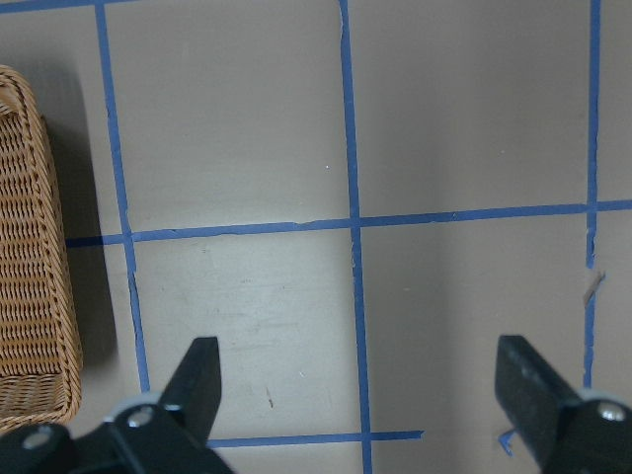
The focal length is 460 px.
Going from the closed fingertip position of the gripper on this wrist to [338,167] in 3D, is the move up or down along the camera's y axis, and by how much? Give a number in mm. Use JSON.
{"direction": "up", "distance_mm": 108}

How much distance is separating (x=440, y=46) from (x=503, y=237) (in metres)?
0.20

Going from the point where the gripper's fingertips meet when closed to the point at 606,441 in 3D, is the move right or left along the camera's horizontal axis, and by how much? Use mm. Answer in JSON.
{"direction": "right", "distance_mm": 43}

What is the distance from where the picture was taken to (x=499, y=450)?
0.51 metres

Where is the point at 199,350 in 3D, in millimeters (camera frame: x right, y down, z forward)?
(-36, 33, 133)

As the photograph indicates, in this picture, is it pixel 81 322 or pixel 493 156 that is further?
pixel 81 322

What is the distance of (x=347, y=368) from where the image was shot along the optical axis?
0.50m

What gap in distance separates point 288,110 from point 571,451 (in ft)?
1.40

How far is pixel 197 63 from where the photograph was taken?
0.46 meters

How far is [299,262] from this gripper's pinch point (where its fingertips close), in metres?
0.33

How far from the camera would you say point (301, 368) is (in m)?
0.51

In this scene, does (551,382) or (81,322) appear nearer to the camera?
(551,382)

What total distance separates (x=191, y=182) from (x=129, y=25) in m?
0.17

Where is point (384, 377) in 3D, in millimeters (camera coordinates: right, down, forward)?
(66, 155, 503)

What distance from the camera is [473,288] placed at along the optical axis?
0.49 m

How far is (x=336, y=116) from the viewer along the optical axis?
18.33 inches

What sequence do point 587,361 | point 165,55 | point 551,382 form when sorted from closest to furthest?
1. point 551,382
2. point 165,55
3. point 587,361

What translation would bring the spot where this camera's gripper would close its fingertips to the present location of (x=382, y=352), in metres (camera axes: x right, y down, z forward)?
(0.052, 0.087, 0.340)

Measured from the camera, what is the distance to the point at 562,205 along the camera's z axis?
471 mm

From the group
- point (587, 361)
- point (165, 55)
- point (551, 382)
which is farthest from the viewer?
point (587, 361)

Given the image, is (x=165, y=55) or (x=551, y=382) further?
(x=165, y=55)

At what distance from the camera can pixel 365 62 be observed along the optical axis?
0.46 meters

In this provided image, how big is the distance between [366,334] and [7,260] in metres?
0.39

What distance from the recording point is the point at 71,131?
1.559 ft

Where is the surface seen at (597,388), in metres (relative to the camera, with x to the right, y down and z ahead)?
(0.296, 0.166, 0.497)

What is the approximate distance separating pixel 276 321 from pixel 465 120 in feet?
0.94

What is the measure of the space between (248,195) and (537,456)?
401 millimetres
